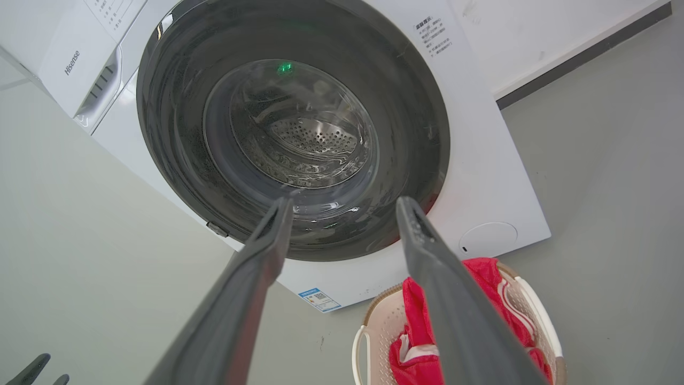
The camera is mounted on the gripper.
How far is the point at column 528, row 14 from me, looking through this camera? 0.796 meters
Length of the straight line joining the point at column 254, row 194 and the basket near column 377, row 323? 0.370 meters
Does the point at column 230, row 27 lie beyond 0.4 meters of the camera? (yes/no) No
